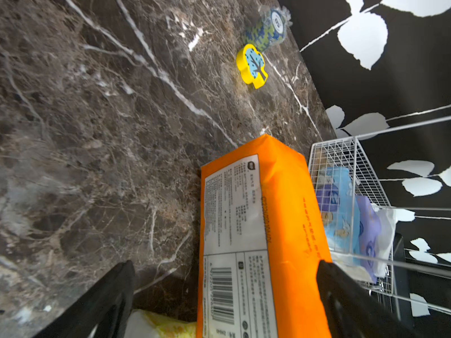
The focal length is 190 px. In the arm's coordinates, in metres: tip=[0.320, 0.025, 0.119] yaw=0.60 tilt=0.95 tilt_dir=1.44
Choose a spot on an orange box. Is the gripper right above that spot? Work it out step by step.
Orange box: pixel (256, 220)
Spot straight below the gripper: (150, 241)
Gap right in the picture ≈ 0.046 m
Gap up in the picture ≈ 0.019 m
Picture right, in the arm's axes = (cos(yaw), sin(yaw)) = (cos(0.60), sin(0.60)) = (0.825, 0.565)
Picture up, in the arm's axes = (-sin(yaw), cos(yaw)) = (-0.565, 0.825)
Move = gap right × picture right + gap up × picture up = 0.046 × (0.825, 0.565) + 0.019 × (-0.565, 0.825) = (0.027, 0.042) m
Goal = tip + move = (0.320, 0.025) + (0.027, 0.042) = (0.347, 0.067) m
Distance to move = √(0.027² + 0.042²) = 0.050 m
Lined up (within 0.02 m)? 0.050 ≥ 0.02, so no
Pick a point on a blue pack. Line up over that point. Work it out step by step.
Blue pack: pixel (336, 205)
Spot straight below the gripper: (150, 241)
Gap right in the picture ≈ 0.279 m
Gap up in the picture ≈ 0.025 m
Picture right, in the arm's axes = (cos(yaw), sin(yaw)) = (cos(0.60), sin(0.60)) = (0.825, 0.565)
Picture up, in the arm's axes = (-sin(yaw), cos(yaw)) = (-0.565, 0.825)
Move = gap right × picture right + gap up × picture up = 0.279 × (0.825, 0.565) + 0.025 × (-0.565, 0.825) = (0.216, 0.178) m
Goal = tip + move = (0.320, 0.025) + (0.216, 0.178) = (0.536, 0.203) m
Distance to move = √(0.216² + 0.178²) = 0.280 m
Lined up before moving (within 0.02 m)? 0.280 ≥ 0.02, so no
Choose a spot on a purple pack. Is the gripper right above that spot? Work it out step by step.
Purple pack: pixel (369, 222)
Spot straight below the gripper: (150, 241)
Gap right in the picture ≈ 0.389 m
Gap up in the picture ≈ -0.008 m (measured in the arm's xy plane; from this camera angle, the point appears above the landing spot)
Picture right, in the arm's axes = (cos(yaw), sin(yaw)) = (cos(0.60), sin(0.60)) = (0.825, 0.565)
Picture up, in the arm's axes = (-sin(yaw), cos(yaw)) = (-0.565, 0.825)
Move = gap right × picture right + gap up × picture up = 0.389 × (0.825, 0.565) + (-0.008) × (-0.565, 0.825) = (0.325, 0.213) m
Goal = tip + move = (0.320, 0.025) + (0.325, 0.213) = (0.645, 0.238) m
Distance to move = √(0.325² + 0.213²) = 0.389 m
Lined up (within 0.02 m)? 0.389 ≥ 0.02, so no
